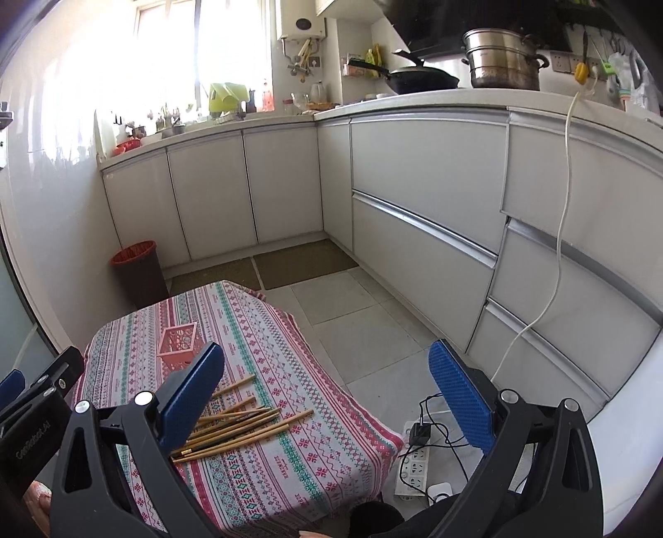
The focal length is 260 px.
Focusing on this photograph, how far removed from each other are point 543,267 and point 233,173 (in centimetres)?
134.1

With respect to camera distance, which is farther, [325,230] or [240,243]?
[325,230]

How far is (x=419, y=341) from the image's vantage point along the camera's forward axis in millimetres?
850

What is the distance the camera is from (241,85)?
123.5 cm

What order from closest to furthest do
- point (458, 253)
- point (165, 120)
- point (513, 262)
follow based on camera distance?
point (513, 262)
point (458, 253)
point (165, 120)

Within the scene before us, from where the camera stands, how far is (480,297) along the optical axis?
1.883ft

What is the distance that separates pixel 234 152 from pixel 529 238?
129.3cm

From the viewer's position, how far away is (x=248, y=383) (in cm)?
44.2

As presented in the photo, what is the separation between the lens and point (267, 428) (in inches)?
13.99

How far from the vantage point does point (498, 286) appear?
0.51 metres

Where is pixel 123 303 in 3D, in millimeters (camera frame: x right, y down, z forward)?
(-1046, 152, 999)

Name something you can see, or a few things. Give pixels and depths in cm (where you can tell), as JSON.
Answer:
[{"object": "tablecloth", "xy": [265, 331], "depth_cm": 56.9}, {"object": "chopsticks", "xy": [238, 428], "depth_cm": 35.3}, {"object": "holder", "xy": [178, 346]}]

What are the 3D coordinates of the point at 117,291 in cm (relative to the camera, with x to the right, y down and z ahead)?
(-105.7, 8.8, 96.7)

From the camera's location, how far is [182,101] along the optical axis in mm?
1326

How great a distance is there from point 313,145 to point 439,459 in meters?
1.48

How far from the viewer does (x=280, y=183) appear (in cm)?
133.3

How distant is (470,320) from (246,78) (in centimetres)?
203.0

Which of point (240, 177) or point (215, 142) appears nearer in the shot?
point (215, 142)
